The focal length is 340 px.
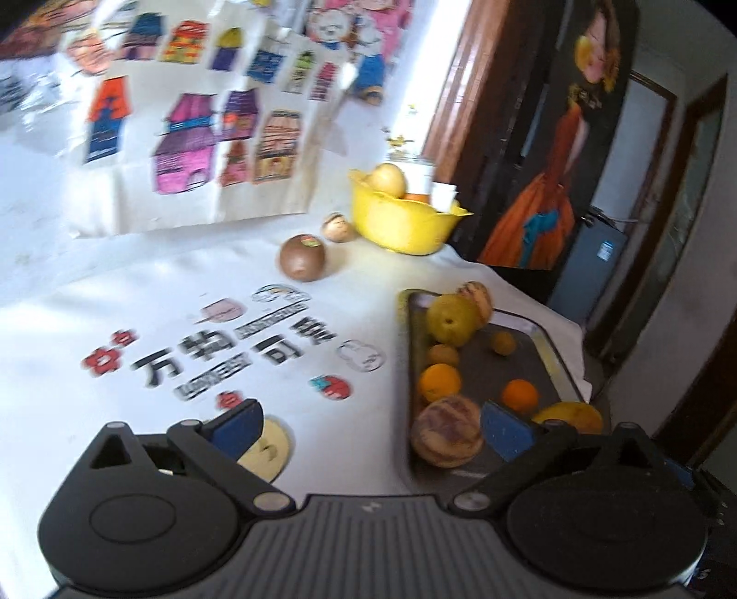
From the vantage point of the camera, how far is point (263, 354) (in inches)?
10.50

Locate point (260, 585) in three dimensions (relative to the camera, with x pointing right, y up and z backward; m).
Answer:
(-0.016, -0.039, -0.037)

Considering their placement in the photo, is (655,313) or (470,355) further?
(655,313)

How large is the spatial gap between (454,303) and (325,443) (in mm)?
195

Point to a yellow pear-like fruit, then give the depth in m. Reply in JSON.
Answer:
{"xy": [452, 320], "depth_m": 0.329}

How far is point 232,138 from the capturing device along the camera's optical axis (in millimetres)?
334

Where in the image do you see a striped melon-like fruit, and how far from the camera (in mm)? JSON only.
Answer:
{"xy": [447, 431], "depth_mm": 196}

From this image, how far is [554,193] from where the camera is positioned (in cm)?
101.2

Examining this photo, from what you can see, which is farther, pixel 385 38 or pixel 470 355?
pixel 385 38

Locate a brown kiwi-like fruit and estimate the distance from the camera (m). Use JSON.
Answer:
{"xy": [302, 257], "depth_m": 0.364}

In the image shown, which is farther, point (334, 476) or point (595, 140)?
point (595, 140)

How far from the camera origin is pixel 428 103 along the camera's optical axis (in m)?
0.579

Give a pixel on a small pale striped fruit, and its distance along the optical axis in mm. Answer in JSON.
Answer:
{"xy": [338, 226], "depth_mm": 511}

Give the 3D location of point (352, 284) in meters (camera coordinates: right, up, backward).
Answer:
(-0.024, 0.043, -0.419)

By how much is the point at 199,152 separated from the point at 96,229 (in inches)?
5.64

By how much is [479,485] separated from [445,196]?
22.70 inches

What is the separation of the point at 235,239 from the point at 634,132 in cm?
258.7

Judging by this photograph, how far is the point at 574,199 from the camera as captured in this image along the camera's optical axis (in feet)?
3.697

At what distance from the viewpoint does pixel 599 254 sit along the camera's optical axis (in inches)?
62.85

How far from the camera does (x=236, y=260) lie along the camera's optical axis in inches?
15.21

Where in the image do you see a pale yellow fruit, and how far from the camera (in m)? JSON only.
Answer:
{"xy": [388, 180], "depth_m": 0.468}

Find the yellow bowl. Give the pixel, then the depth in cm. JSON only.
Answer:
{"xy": [406, 221], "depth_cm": 50.5}

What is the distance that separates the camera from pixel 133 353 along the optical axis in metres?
0.214
